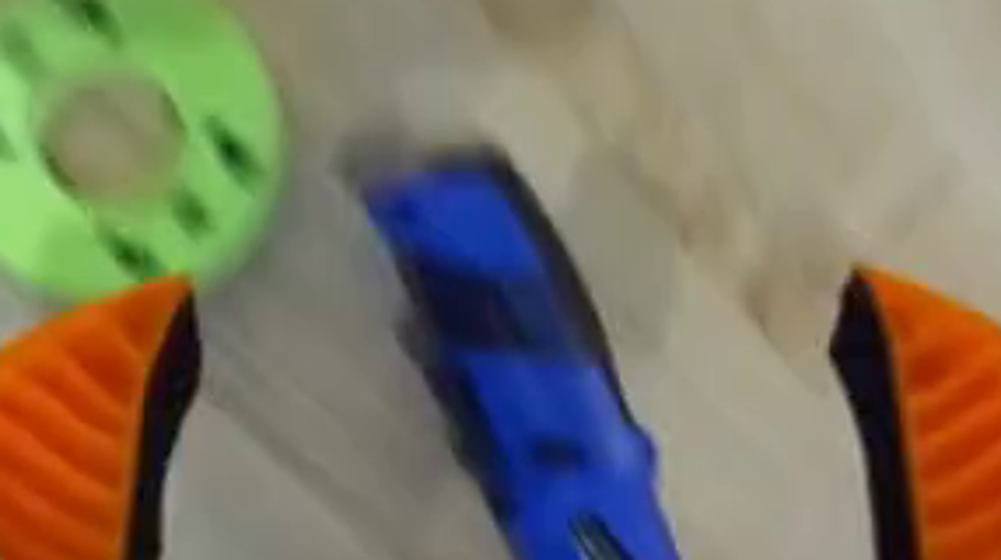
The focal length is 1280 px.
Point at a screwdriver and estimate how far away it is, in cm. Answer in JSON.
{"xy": [551, 463], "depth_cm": 37.6}
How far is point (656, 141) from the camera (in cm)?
40.8
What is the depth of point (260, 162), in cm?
35.1
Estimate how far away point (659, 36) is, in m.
0.401
